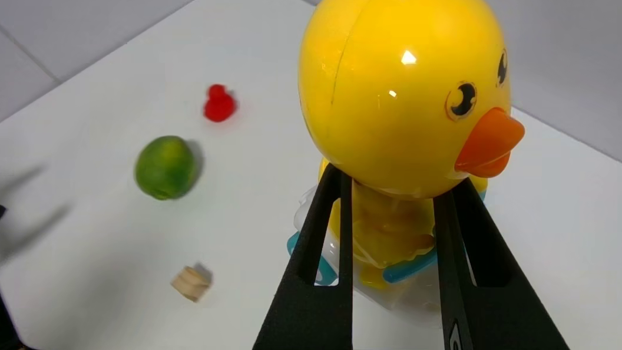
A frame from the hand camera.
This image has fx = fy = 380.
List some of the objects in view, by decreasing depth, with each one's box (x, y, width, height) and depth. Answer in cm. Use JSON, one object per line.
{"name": "small red object", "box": [204, 84, 32, 38], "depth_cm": 54.0}
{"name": "green round fruit", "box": [135, 136, 62, 64], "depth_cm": 45.7}
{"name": "small wooden block", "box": [171, 266, 39, 36], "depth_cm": 40.5}

